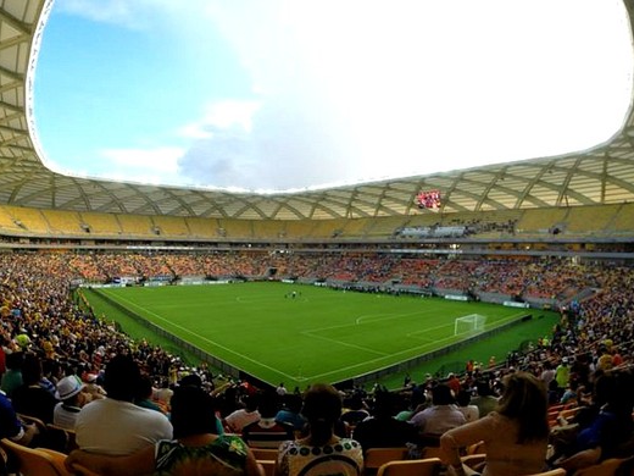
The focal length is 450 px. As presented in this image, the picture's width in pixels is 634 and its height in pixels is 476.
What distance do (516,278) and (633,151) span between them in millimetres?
16762

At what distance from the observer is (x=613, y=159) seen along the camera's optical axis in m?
41.5

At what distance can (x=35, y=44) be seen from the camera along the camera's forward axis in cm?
1922

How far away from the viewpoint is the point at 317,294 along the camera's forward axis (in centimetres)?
5091

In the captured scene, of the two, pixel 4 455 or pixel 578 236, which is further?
pixel 578 236

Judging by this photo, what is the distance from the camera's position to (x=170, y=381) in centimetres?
1544

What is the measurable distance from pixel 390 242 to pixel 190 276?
30522 millimetres

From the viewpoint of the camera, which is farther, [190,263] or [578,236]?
[190,263]

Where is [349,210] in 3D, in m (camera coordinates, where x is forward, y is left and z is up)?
(76.99, -5.43, 4.65)

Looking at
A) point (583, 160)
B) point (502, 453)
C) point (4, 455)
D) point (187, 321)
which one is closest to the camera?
point (502, 453)

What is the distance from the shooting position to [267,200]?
7562cm

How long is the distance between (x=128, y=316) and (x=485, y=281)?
1487 inches

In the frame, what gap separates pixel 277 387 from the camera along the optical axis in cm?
1643

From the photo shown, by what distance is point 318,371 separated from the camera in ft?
68.9

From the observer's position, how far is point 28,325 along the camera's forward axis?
16888 millimetres

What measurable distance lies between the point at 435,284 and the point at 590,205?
2006 cm

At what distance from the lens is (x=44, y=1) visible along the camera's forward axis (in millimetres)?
16573

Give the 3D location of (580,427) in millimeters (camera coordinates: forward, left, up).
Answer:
(4338, -2463, -1775)

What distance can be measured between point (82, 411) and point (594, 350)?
17.9 meters

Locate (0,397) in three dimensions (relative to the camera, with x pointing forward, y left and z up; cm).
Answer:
(365, 265, -134)

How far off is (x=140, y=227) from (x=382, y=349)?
57680 millimetres

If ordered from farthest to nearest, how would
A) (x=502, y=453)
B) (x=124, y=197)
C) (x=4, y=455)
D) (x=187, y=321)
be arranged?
1. (x=124, y=197)
2. (x=187, y=321)
3. (x=4, y=455)
4. (x=502, y=453)

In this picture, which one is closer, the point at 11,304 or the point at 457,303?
the point at 11,304
